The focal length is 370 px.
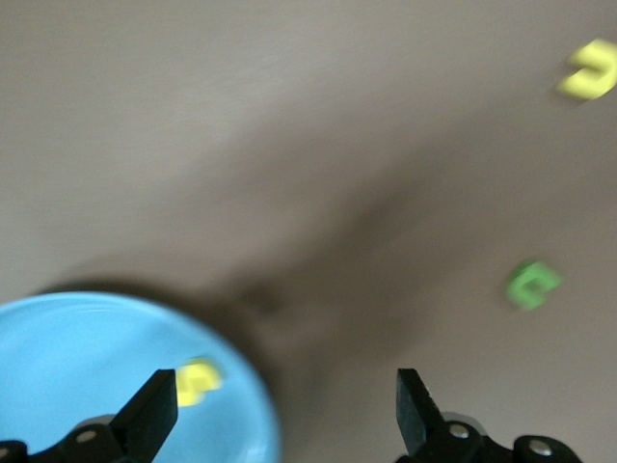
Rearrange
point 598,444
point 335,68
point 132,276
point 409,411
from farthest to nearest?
1. point 598,444
2. point 132,276
3. point 335,68
4. point 409,411

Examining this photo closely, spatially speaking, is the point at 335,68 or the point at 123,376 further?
the point at 123,376

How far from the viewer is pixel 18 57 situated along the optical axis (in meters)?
0.180

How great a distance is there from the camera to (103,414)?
0.225m

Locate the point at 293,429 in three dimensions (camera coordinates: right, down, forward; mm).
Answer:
(-12, 127, 244)

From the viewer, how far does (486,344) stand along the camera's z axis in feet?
0.780

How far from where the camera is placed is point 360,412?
0.245m

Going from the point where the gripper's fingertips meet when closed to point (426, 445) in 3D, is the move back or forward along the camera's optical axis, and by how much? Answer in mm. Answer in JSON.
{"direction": "back", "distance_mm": 66}

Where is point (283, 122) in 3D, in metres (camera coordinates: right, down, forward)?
(-0.014, -0.060, 0.196)

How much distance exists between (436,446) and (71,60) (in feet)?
0.731

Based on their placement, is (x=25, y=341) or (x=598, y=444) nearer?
(x=25, y=341)

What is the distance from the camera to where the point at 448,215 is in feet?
0.704

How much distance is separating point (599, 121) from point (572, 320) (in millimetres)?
123

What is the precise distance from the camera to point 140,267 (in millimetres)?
209

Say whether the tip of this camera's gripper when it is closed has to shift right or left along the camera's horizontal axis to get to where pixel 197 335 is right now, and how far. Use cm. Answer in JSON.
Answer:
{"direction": "left", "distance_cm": 5.0}

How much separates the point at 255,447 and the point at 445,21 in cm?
25.9

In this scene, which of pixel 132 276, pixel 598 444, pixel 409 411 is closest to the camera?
pixel 409 411

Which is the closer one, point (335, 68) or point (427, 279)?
point (335, 68)

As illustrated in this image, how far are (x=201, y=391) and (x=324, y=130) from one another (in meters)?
0.166

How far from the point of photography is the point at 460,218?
215mm

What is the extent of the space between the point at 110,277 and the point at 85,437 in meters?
0.124

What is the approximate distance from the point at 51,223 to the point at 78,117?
0.059 m

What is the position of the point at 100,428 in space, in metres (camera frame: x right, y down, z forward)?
(-0.061, 0.056, 0.107)

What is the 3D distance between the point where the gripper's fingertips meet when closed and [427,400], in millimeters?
65

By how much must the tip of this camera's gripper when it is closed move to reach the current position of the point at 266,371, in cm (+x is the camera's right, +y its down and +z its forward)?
(-1.8, 2.2, 6.8)

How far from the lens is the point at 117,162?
0.195 m

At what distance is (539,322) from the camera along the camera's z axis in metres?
0.236
